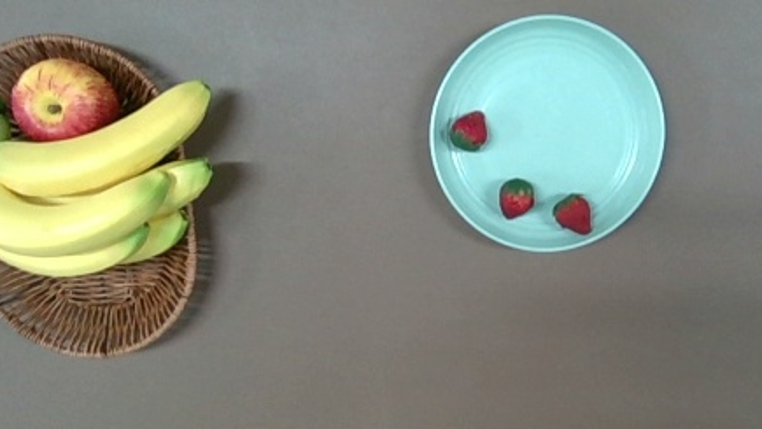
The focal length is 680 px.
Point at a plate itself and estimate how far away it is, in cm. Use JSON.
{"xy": [568, 98], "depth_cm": 59.1}
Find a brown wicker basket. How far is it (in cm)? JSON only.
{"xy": [112, 312], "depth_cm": 62.3}
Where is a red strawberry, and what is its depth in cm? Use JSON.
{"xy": [571, 210], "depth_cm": 58.3}
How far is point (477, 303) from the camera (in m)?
0.632
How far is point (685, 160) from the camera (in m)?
0.604
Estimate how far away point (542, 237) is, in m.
0.601
